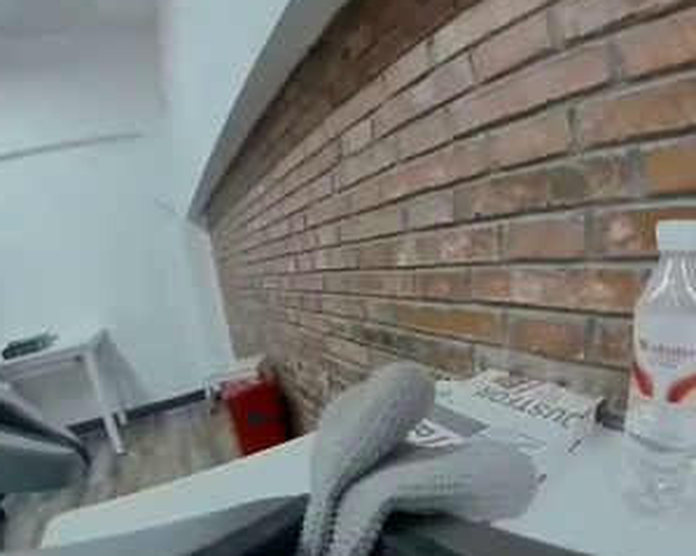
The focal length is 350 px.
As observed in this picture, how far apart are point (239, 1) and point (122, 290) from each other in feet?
7.364

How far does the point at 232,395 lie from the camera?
4.130 ft

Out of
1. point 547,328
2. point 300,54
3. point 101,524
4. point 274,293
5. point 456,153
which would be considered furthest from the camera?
point 274,293

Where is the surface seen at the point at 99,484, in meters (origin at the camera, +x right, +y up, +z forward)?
(-1.373, -1.113, 1.478)

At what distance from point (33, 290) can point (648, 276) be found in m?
3.075

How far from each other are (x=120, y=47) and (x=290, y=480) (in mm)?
3318

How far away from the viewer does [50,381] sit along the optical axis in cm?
195.0

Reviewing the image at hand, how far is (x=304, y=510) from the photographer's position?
0.269 feet

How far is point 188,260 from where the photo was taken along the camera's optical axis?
250.8 cm

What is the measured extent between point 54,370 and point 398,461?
9.342ft

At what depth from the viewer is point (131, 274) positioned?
235.6cm

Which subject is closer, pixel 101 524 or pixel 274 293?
pixel 101 524

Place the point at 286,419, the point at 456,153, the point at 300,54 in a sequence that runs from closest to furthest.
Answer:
1. the point at 456,153
2. the point at 300,54
3. the point at 286,419

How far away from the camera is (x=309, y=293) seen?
41.35 inches

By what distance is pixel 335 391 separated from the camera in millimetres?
993

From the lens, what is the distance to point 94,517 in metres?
0.282

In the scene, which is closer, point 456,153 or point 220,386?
point 456,153

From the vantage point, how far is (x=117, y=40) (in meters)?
2.267

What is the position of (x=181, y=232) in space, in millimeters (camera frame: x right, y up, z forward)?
(-1248, 364, 2503)

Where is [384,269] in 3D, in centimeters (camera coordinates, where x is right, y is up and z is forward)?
(7.1, 1.7, 69.7)

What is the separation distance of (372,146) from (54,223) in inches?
101.93

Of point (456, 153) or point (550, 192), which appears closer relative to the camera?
point (550, 192)

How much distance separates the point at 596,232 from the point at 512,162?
0.136m
